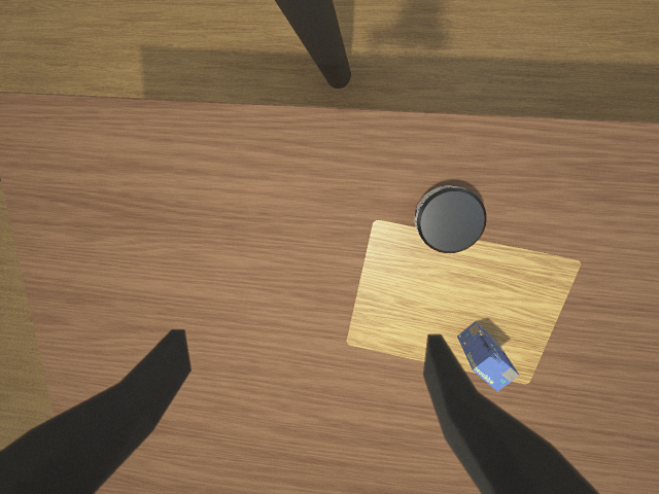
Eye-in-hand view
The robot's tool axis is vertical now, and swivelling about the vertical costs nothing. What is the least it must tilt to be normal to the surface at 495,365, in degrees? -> Around 0°
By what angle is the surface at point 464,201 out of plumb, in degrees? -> Around 90°
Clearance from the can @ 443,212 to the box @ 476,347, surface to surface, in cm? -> Around 12 cm
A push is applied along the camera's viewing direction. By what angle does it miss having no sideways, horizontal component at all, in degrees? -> Around 18°
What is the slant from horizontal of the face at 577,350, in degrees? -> Around 0°
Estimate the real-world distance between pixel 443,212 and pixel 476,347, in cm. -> Around 19 cm
